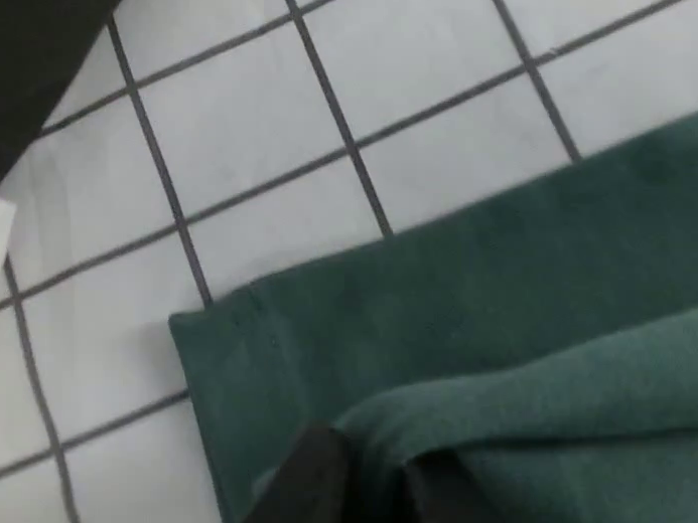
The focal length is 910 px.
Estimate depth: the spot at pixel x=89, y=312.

0.237 m.

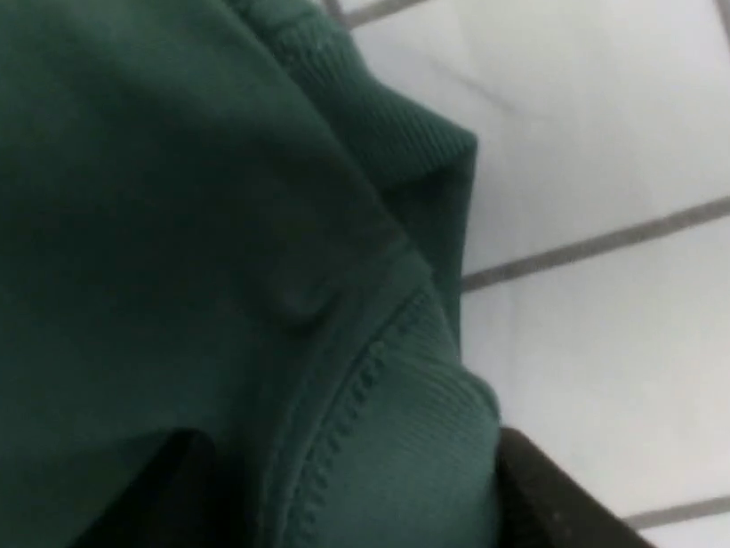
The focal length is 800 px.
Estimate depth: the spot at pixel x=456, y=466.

0.100 m.

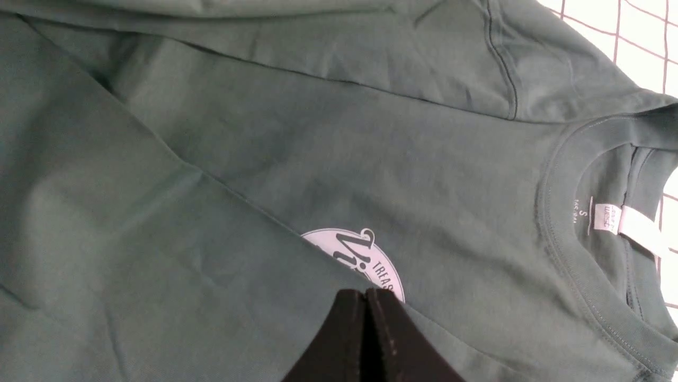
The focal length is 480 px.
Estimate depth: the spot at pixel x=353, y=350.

0.086 m.

